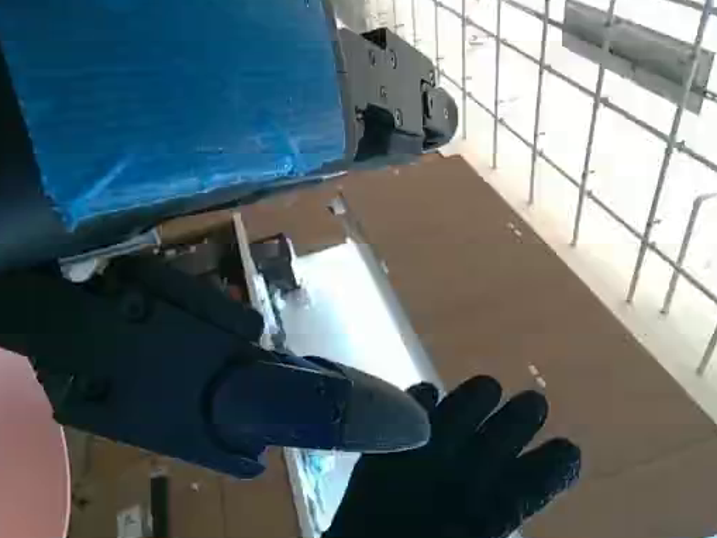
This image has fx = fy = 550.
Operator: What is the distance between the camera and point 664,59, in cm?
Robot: 259.2
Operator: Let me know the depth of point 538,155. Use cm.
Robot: 351.8
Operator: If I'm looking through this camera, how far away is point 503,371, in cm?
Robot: 220.8
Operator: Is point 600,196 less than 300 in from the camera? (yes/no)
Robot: Yes
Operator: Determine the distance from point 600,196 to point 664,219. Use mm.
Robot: 416
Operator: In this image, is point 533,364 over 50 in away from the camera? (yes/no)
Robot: Yes
